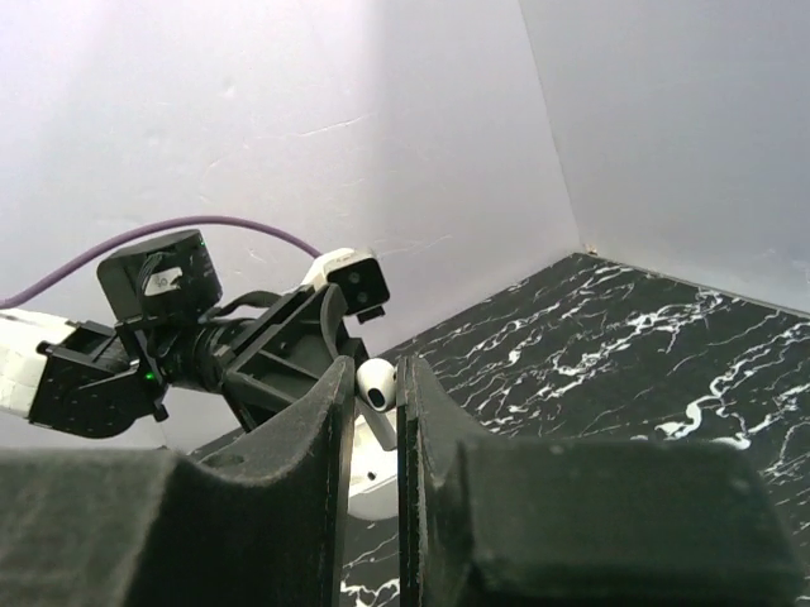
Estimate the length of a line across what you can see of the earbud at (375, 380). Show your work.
Real span: about 1.5 cm
Endpoints: (375, 358), (375, 410)
Span in the image = 410 - 358 = 52 px
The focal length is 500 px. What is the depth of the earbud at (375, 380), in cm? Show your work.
Distance from the camera = focal length * real span / span in the image = 500 * 1.5 / 52 = 14.4 cm
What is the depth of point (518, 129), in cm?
76.3
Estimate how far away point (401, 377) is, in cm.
12.2
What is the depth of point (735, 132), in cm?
50.2
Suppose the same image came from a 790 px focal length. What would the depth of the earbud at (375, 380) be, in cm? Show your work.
Distance from the camera = focal length * real span / span in the image = 790 * 1.5 / 52 = 22.8 cm
